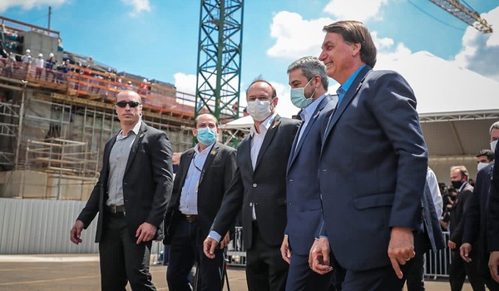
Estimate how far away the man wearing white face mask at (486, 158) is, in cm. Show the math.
Endpoints: (482, 149), (482, 168)
Real size ≈ 21.9 cm
Apparent size = 168 − 149 = 19 px
Focal length ≈ 550 px
Distance from the camera = focal length × real size / apparent size = 550 × 21.9 / 19 = 633.9 cm
